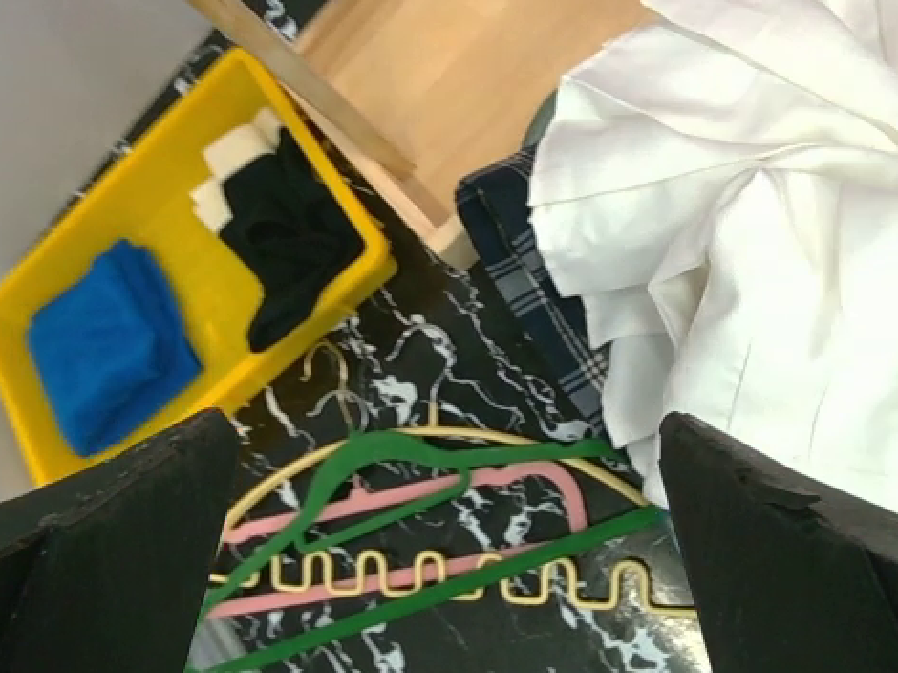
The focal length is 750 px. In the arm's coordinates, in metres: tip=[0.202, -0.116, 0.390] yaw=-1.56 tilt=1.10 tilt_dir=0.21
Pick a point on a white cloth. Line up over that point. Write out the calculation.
White cloth: at (786, 192)
Going straight down, the gripper lands at: (634, 473)
Gap right in the picture ≈ 0.078 m
Gap up in the picture ≈ 0.118 m
Picture right, in the arm's axes = (cos(yaw), sin(yaw)) = (cos(-1.56), sin(-1.56)) = (0.011, -1.000)
Picture up, in the arm's axes = (-sin(yaw), cos(yaw)) = (1.000, 0.011)
Move = gap right * picture right + gap up * picture up = 0.078 * (0.011, -1.000) + 0.118 * (1.000, 0.011) = (0.119, -0.077) m
New position = tip + move = (0.202, -0.116) + (0.119, -0.077) = (0.321, -0.193) m
Length of the move = sqrt(0.119^2 + (-0.077)^2) = 0.142 m
Lined up already (within 0.02 m)? 0.142 >= 0.02, so no
